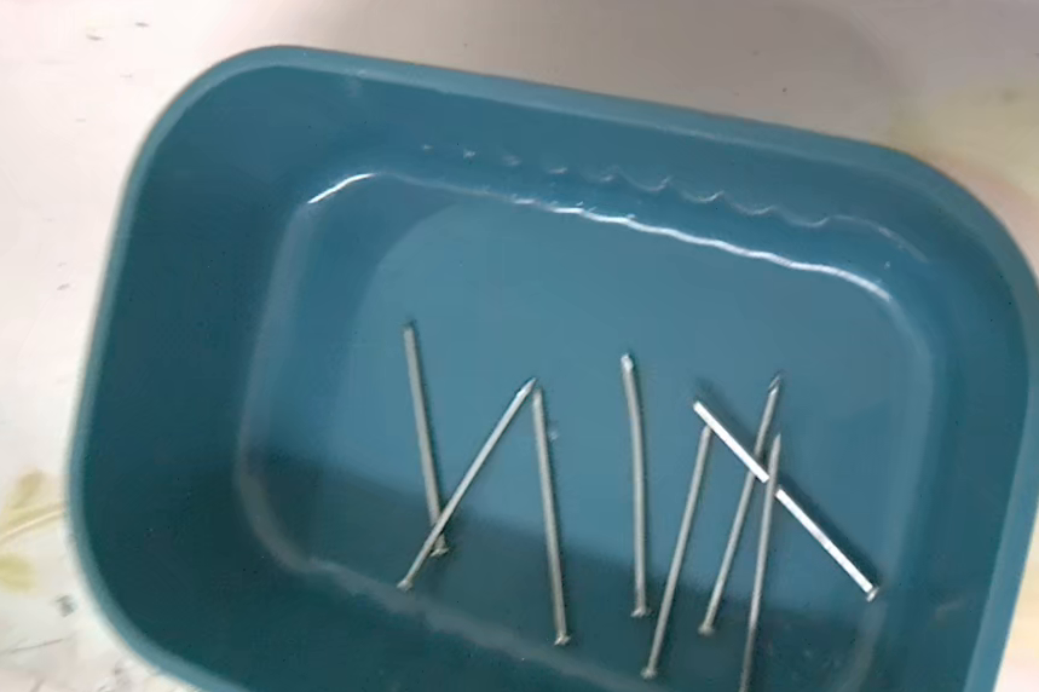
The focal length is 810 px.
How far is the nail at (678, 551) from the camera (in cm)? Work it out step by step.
Physical size ≈ 7.3 cm
Edge pixels: (648, 678), (707, 430)
Apparent size = sqrt((707 - 648)^2 + (678 - 430)^2) = 255 px
Depth = focal length * physical size / apparent size = 810 * 7.3 / 255 = 23.2 cm
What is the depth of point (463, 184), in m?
0.27
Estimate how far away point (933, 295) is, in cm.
21.5
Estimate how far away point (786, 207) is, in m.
0.22
